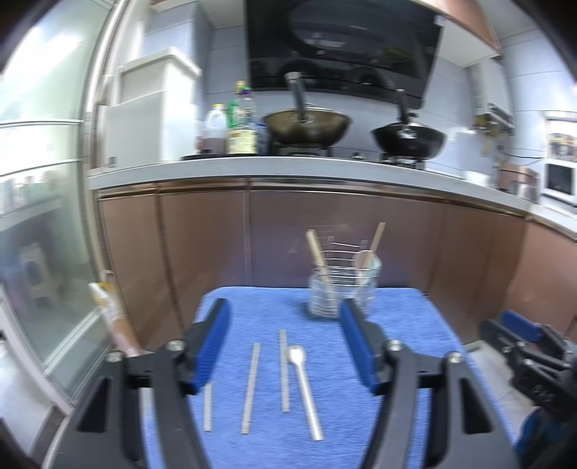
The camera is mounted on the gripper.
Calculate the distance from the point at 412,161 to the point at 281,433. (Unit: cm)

91.8

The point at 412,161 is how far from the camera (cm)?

72.6

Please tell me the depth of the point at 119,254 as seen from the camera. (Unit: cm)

57.7

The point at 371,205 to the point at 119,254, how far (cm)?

77.2

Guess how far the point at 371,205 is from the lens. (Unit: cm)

51.9

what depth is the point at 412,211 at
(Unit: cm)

52.1

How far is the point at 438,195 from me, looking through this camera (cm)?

50.4

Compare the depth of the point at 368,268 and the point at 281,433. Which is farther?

point at 368,268

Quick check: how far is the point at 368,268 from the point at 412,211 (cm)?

23.2

